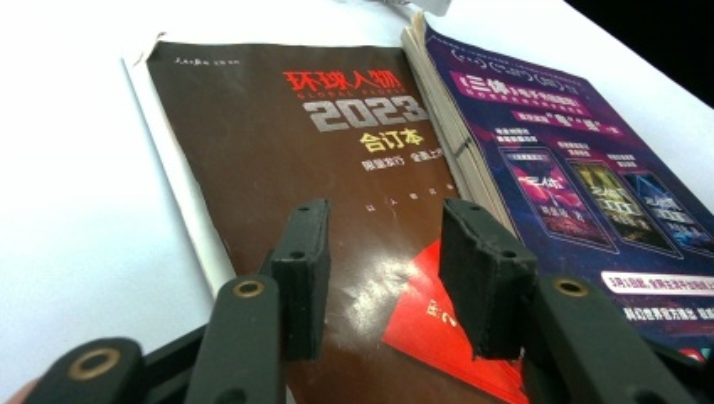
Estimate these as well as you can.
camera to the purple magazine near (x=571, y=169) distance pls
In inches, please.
8.1 inches
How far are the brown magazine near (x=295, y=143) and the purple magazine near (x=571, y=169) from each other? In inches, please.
6.1 inches
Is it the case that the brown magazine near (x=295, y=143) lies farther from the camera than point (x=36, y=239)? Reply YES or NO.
YES
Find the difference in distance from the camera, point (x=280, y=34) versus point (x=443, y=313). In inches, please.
4.0 inches
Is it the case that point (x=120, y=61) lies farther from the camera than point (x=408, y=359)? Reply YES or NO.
YES
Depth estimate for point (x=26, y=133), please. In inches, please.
5.3 inches
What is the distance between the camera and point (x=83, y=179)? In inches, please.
5.1 inches
